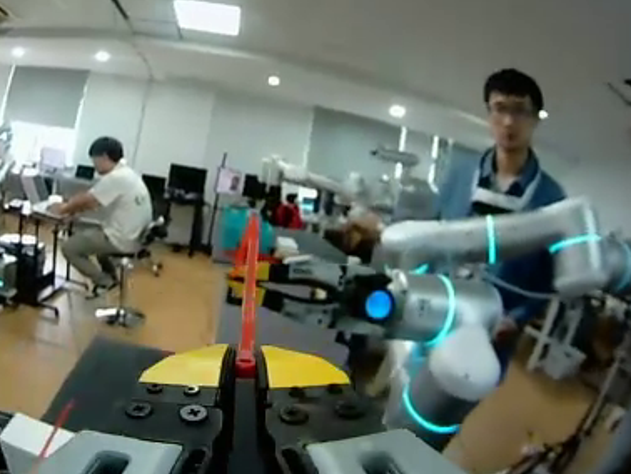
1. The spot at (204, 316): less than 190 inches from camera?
yes
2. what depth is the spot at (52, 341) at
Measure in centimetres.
170.9 centimetres
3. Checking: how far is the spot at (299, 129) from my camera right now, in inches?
200.8 inches
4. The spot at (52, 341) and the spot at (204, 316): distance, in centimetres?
133.4 centimetres
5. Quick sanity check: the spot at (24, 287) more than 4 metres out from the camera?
no
